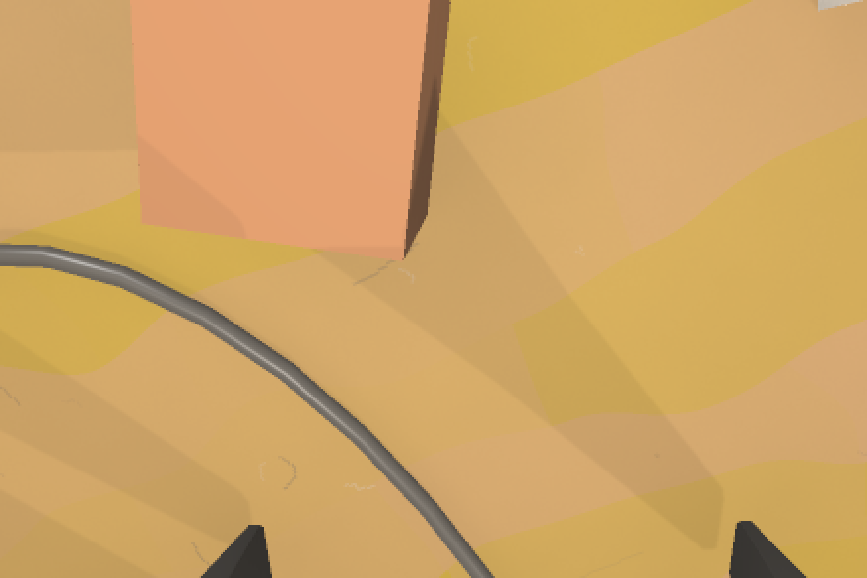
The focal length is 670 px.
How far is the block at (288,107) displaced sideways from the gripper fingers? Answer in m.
My estimate is 0.029 meters to the left.

